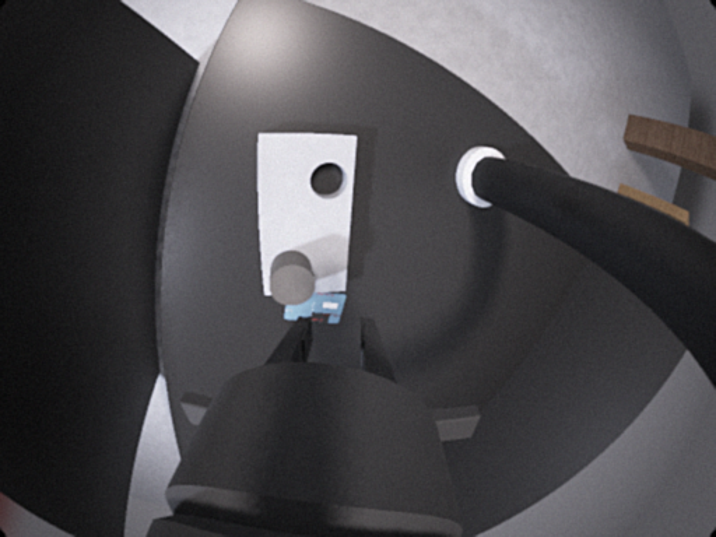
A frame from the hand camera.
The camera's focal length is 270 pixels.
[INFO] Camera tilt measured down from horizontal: 59°
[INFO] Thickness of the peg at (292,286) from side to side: 5.4 centimeters
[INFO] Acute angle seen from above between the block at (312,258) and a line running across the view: 85°
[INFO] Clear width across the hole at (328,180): 4.4 centimeters
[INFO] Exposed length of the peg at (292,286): 4.2 centimeters
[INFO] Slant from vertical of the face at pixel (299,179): 90°
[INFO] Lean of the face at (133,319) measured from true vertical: 0°
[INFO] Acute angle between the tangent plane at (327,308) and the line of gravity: 90°
